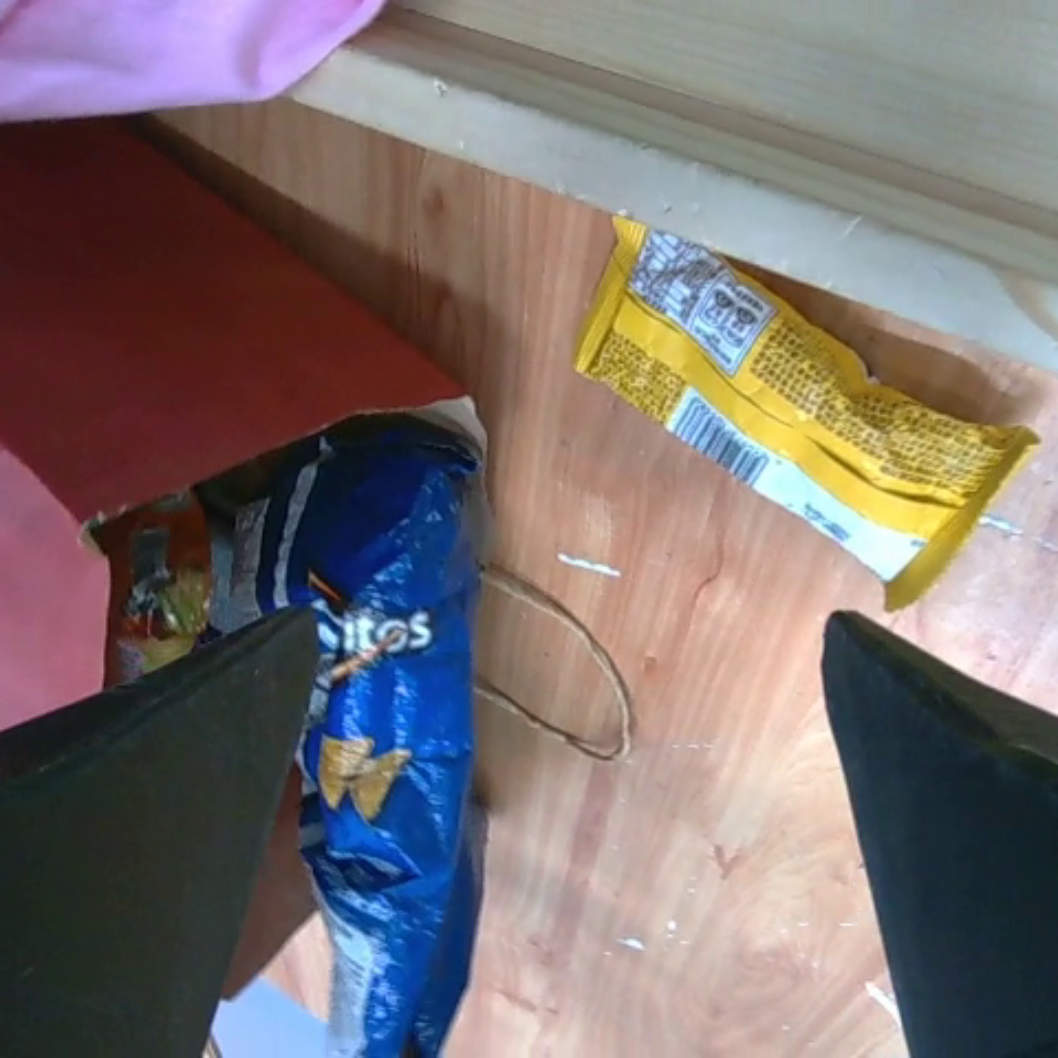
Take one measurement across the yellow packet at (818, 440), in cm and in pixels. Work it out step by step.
Actual size ≈ 12.0 cm
Endpoints: (592, 314), (973, 527)
Size in the image = sqrt((973 - 592)^2 + (527 - 314)^2) = 436 px
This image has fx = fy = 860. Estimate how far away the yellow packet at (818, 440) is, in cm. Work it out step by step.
Depth = focal length * actual size / size in the image = 860 * 12.0 / 436 = 23.7 cm
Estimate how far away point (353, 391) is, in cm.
22.2
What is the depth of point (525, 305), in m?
0.271
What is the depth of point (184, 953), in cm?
10.4
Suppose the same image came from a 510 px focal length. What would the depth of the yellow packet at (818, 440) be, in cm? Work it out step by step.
Depth = focal length * actual size / size in the image = 510 * 12.0 / 436 = 14.0 cm
